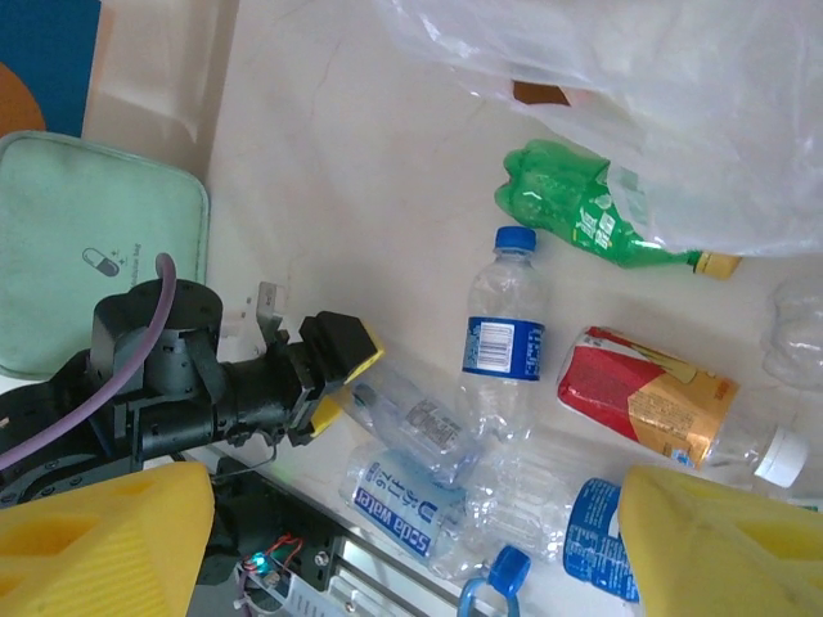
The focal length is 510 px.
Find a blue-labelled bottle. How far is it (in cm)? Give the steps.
Position in the image: (507, 298)
Edge pixels: (496, 435), (511, 226)
Size in pixels = √((511 - 496)² + (435 - 226)²) = 210 px
Actual size ≈ 15.3 cm
Distance = focal length × actual size / size in pixels = 510 × 15.3 / 210 = 37.2 cm
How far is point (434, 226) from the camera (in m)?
0.456
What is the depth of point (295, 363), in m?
0.383
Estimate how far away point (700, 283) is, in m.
0.331
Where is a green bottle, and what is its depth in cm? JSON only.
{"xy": [556, 192], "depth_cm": 33.3}
